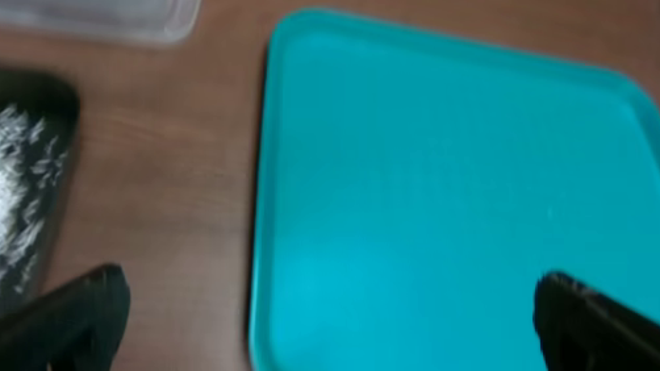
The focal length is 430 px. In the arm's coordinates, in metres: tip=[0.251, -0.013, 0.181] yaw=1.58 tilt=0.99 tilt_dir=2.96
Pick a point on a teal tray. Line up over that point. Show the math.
Teal tray: pixel (471, 167)
Where the gripper would land: (246, 334)
Error right in the image ≈ 0.171 m
Error up in the image ≈ 0.130 m
Image right, in the arm's axes = (cos(yaw), sin(yaw)) = (cos(1.58), sin(1.58)) = (-0.009, 1.000)
Image up, in the arm's axes = (-sin(yaw), cos(yaw)) = (-1.000, -0.009)
Move = error right × image right + error up × image up = 0.171 × (-0.009, 1.000) + 0.130 × (-1.000, -0.009) = (-0.132, 0.170) m
Target = tip + move = (0.251, -0.013) + (-0.132, 0.170) = (0.119, 0.157) m
Distance to move = √((-0.132)² + 0.170²) = 0.215 m
Lined up to begin with (within 0.02 m)? 0.215 ≥ 0.02, so no
